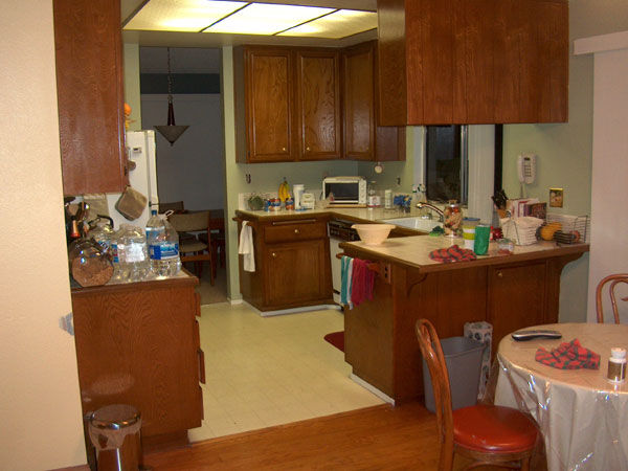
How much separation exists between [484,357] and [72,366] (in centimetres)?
232

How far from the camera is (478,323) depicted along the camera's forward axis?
13.1 ft

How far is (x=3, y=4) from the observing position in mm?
2715

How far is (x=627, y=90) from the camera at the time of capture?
3.71 meters

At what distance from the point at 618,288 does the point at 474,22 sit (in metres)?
1.75

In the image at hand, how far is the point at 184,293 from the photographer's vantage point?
338 centimetres

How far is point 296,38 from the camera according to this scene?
5676 mm

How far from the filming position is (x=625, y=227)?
383 cm

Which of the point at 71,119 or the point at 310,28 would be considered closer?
the point at 71,119

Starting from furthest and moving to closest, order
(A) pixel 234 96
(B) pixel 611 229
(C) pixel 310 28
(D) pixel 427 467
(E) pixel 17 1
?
(A) pixel 234 96
(C) pixel 310 28
(B) pixel 611 229
(D) pixel 427 467
(E) pixel 17 1

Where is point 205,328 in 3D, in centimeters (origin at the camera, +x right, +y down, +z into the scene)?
(-94, 80, 573)

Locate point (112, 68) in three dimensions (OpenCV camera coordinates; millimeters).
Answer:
(-946, -784, 3102)

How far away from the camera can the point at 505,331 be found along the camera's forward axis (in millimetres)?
4176

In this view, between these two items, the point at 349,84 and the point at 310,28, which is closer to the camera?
the point at 310,28

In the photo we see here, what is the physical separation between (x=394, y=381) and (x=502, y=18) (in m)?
2.22

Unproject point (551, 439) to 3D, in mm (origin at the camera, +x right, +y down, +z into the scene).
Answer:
(876, 752, 2441)

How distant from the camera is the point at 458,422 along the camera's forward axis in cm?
273

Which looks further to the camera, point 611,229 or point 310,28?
point 310,28

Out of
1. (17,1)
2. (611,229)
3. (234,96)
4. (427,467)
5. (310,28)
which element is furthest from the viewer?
(234,96)

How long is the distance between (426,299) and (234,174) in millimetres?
3009

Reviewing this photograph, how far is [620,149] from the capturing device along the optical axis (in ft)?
12.4

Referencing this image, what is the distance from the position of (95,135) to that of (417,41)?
1.77 m

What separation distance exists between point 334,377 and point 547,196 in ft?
6.06
